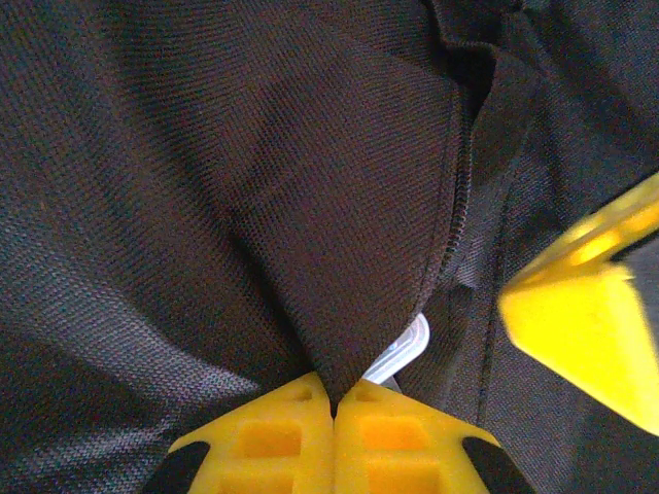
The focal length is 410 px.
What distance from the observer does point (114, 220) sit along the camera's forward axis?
75mm

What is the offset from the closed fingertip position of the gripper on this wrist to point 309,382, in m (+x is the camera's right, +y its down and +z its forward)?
(-0.006, -0.006, -0.008)

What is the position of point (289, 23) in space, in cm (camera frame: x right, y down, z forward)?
(-0.9, -5.2, 9.4)

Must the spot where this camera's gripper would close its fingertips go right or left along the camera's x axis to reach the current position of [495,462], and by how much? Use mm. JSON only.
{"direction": "right", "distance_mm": 22}

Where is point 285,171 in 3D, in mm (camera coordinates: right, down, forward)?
(-10, -16, 88)

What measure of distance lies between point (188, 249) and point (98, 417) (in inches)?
1.48

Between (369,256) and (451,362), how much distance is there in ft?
0.174

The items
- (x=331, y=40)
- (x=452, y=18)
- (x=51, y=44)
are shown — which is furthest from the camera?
(x=452, y=18)

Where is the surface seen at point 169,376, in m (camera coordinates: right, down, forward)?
(-0.033, 0.027, 0.082)

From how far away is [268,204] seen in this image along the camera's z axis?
0.282ft

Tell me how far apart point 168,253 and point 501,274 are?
0.103 metres

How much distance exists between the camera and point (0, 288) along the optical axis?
0.072m

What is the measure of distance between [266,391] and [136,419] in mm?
27

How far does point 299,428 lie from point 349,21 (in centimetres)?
10.1

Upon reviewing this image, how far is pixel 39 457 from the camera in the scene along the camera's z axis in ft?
0.246

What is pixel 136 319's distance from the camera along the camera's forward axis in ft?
0.255

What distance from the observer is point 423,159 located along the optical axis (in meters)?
0.097

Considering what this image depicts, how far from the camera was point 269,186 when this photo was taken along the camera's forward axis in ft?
0.286

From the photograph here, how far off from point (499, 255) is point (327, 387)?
0.080m

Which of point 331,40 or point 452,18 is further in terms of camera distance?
point 452,18

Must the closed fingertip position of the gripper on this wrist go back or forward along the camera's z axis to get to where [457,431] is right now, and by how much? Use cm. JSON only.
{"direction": "back", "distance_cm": 2.8}

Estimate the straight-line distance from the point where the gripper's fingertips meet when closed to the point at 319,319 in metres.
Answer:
0.023

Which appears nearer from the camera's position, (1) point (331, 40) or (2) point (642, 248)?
(2) point (642, 248)

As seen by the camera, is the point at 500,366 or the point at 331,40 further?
the point at 500,366

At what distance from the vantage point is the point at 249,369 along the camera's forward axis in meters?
0.087

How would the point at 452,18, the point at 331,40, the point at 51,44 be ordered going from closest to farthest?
the point at 51,44 → the point at 331,40 → the point at 452,18

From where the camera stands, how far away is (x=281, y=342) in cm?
8.9
